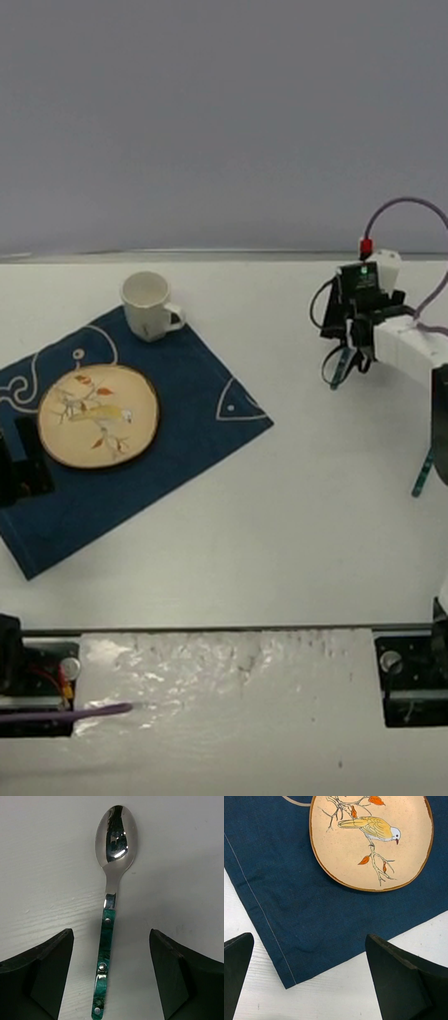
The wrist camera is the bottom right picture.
Query: how far left or right do the fingers have to go to be in line with the plate at pixel [371, 840]
Answer in inches. No need to be exact. Leave out the unit. Use signs: + is right.
Result: +4
Query: Tell me the along-axis distance from the gripper's tips to the plate at pixel [371, 840]. Answer in inches. No need to be exact. Leave out the unit.
Result: 8
